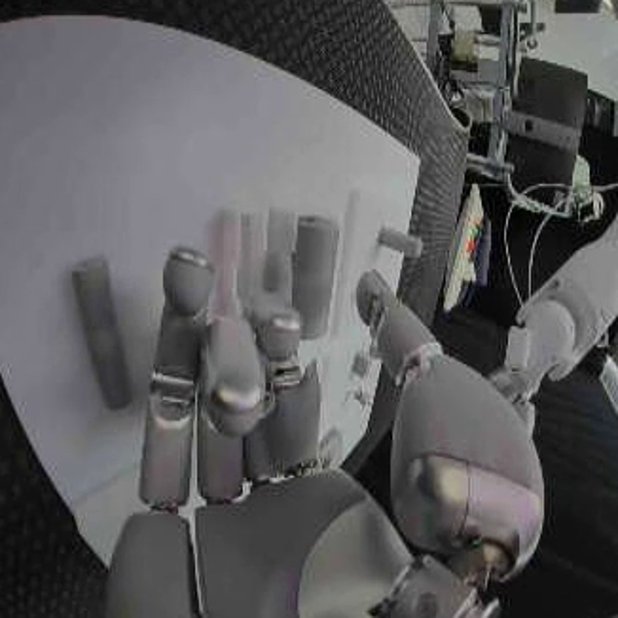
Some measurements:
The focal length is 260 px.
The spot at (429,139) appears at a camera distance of 304mm.
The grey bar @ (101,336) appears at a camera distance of 78mm.
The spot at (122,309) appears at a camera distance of 94mm.
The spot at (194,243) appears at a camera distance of 113mm.
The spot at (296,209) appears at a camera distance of 156mm.
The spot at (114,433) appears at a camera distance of 101mm.
